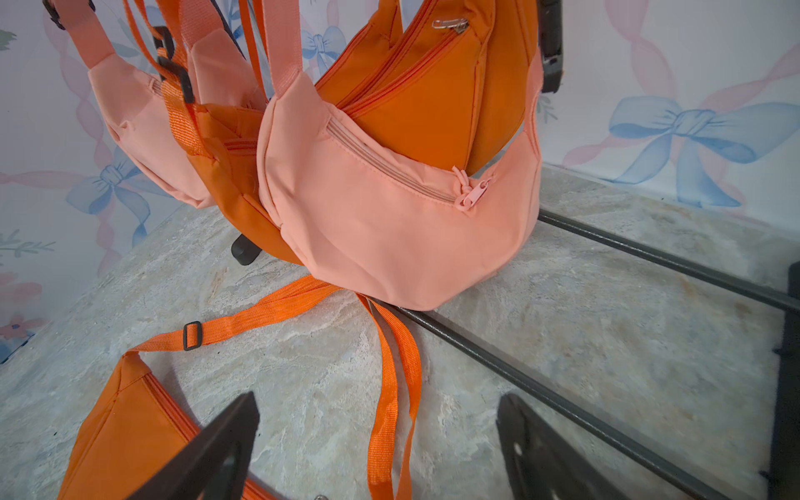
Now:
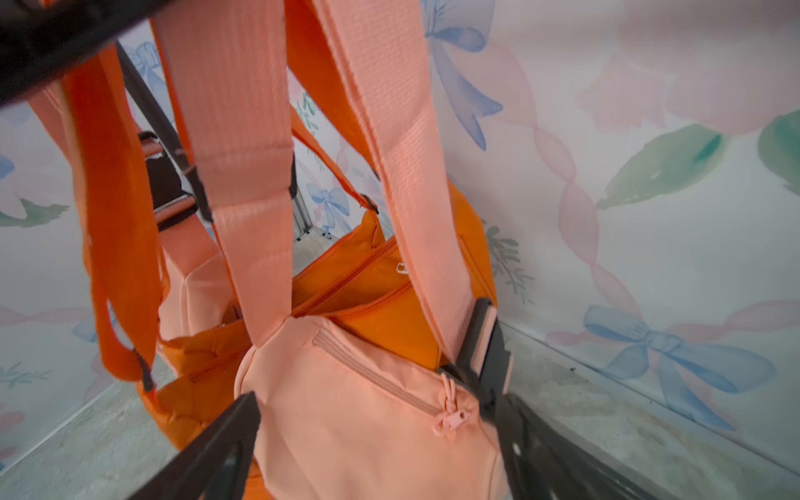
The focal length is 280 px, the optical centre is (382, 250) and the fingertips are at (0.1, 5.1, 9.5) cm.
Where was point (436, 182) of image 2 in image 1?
out of view
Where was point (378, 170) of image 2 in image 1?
out of view
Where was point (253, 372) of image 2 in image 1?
[275, 138]
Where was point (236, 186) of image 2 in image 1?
out of view
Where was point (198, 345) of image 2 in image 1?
[223, 117]
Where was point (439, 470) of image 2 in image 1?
[467, 238]
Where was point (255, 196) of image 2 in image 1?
out of view
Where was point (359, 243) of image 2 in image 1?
[377, 39]
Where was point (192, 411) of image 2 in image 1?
[231, 175]
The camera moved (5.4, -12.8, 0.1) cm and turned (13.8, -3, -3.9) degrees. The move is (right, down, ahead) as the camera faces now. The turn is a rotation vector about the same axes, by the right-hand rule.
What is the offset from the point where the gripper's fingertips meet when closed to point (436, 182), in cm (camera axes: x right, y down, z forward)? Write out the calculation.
Match in image 1: out of view, so can't triangulate
Depth by eye ≈ 11.3 cm
Right of the camera = (x - centre x) × depth / focal length = (436 - 382) × 11.3 / 280 = 2.2 cm
Down from the camera = (y - centre y) × depth / focal length = (182 - 250) × 11.3 / 280 = -2.7 cm
Offset = (right, down, depth) - fingertips = (2.2, -2.7, 11.3) - (0.1, 5.1, 9.5) = (2.1, -7.8, 1.8) cm
Between the fingers? no
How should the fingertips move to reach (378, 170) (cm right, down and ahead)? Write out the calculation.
Match in image 1: out of view, so can't triangulate
Depth by eye ≈ 9.6 cm
Right of the camera ≈ -0.1 cm
Down from the camera ≈ -2.6 cm
Offset = (right, down, depth) - fingertips = (-0.1, -2.6, 9.6) - (0.1, 5.1, 9.5) = (-0.2, -7.7, 0.1) cm
Between the fingers? no
